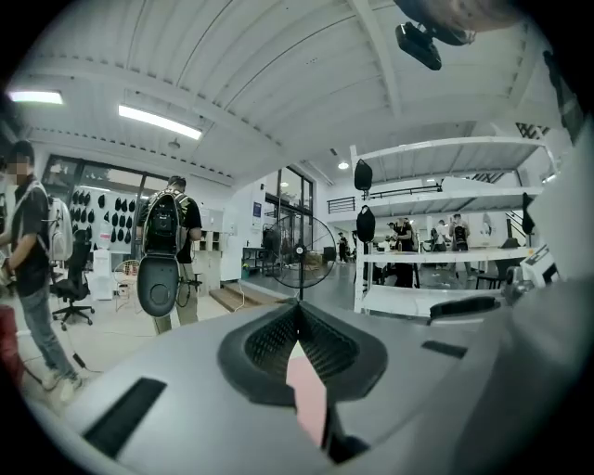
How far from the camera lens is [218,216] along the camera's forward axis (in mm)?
2882

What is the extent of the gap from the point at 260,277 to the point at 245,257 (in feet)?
2.30

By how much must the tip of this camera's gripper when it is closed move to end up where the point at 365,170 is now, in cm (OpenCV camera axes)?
(52.7, -54.9, 86.3)

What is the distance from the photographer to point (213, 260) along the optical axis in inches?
107.37

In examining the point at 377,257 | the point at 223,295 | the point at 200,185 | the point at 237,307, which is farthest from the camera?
the point at 200,185

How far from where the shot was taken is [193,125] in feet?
5.15

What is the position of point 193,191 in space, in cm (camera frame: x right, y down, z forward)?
(-233.5, -95.6, 268.8)

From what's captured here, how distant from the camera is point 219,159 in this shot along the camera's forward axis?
258.8 cm

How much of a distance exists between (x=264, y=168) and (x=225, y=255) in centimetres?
210.9

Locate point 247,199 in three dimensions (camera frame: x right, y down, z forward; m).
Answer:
(-1.450, -0.997, 3.943)

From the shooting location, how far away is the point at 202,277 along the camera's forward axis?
8.149 ft

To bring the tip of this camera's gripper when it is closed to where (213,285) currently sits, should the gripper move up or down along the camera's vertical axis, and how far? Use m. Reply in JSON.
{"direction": "down", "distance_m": 1.072}

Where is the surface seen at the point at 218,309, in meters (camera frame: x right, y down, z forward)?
(-1.298, 1.268, 1.990)

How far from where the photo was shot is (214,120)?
4.496ft

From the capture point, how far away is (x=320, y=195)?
7197 millimetres

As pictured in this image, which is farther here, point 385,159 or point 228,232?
point 228,232

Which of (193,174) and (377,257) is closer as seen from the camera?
(377,257)

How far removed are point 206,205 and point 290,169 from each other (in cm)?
427.2

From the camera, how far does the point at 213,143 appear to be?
6.826ft

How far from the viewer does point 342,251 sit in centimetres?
599.5

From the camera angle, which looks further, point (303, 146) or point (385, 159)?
point (303, 146)

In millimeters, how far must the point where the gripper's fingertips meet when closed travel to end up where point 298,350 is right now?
421

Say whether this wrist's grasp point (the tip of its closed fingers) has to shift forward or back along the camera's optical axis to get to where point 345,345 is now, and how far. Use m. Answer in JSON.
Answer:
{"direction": "back", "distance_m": 0.058}

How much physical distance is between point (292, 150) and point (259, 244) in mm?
2899

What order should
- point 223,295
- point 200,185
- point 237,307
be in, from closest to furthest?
point 237,307
point 223,295
point 200,185

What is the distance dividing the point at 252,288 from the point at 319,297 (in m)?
1.34

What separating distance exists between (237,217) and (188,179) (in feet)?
4.95
